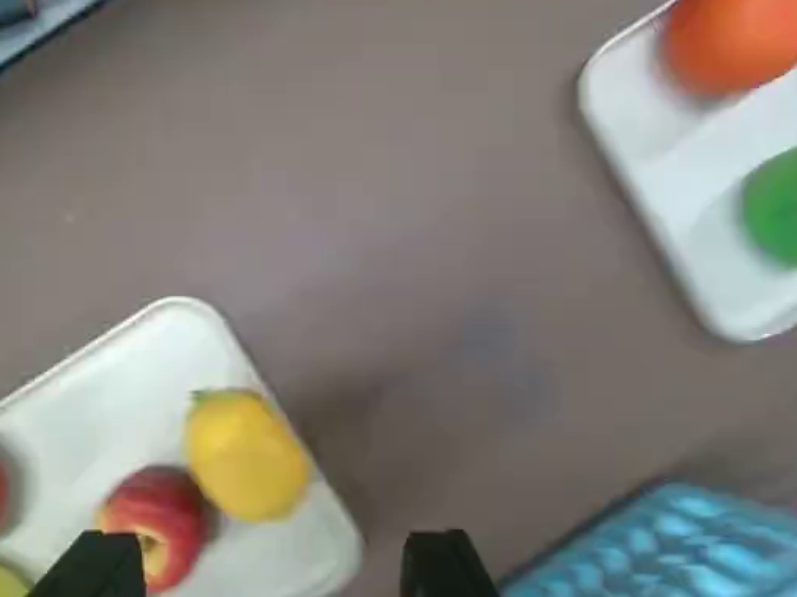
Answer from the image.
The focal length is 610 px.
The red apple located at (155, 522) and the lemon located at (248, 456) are 7 cm apart.
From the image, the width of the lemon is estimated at 7 cm.
